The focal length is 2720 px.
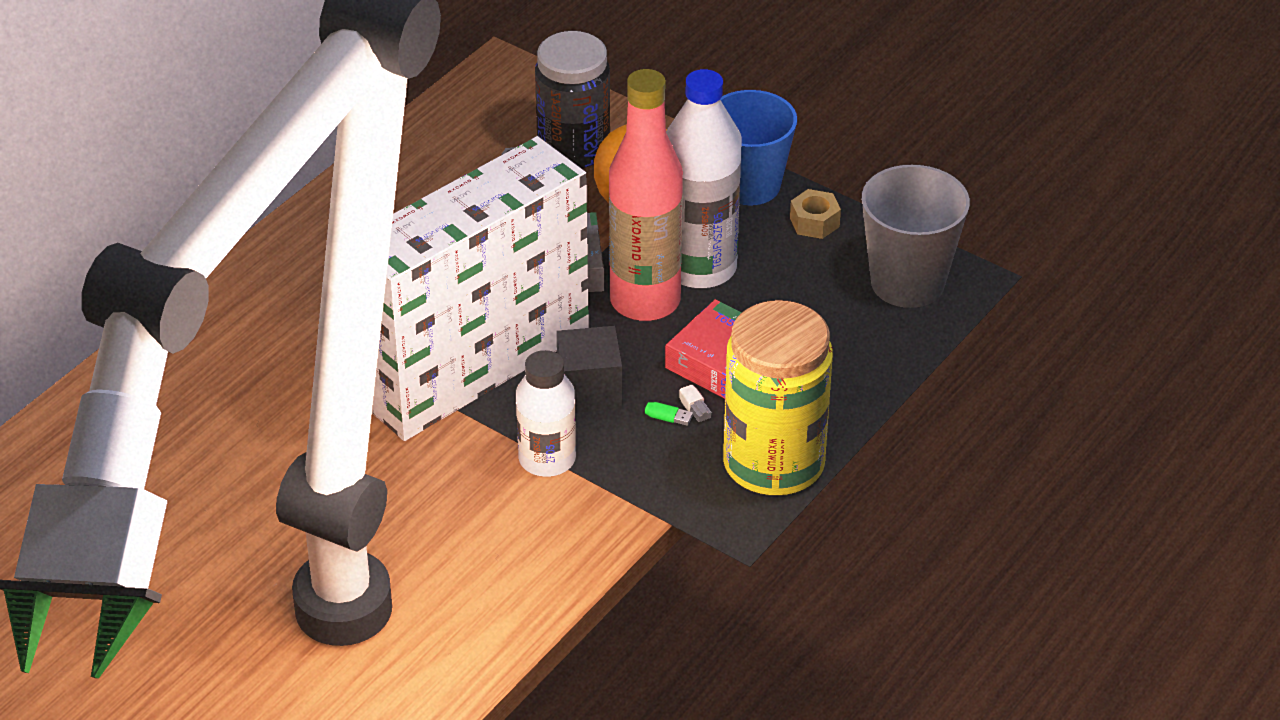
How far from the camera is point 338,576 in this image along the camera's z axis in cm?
199.5

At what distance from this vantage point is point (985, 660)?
2953 millimetres

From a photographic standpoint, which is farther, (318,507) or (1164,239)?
(1164,239)

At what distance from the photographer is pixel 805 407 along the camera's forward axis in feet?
6.803

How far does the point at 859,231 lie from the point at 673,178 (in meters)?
0.241

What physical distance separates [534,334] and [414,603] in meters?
0.276

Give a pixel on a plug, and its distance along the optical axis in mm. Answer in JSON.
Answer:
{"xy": [694, 403], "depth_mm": 2200}

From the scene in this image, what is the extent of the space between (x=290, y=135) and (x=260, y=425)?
487 millimetres

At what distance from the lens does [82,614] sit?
80.81 inches

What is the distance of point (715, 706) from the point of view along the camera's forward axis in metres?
2.907

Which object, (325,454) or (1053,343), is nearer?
(325,454)

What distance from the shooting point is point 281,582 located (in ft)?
6.811

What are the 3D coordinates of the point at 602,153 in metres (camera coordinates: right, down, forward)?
(-0.032, -0.178, 2.349)

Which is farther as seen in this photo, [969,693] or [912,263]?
[969,693]

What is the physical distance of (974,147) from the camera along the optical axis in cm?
358.5

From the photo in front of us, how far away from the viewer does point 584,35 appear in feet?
7.836

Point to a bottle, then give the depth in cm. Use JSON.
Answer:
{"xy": [707, 182], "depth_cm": 223.5}

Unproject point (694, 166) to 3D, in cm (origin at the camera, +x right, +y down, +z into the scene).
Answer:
(4.5, -15.8, 222.4)

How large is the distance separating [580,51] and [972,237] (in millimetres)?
1188
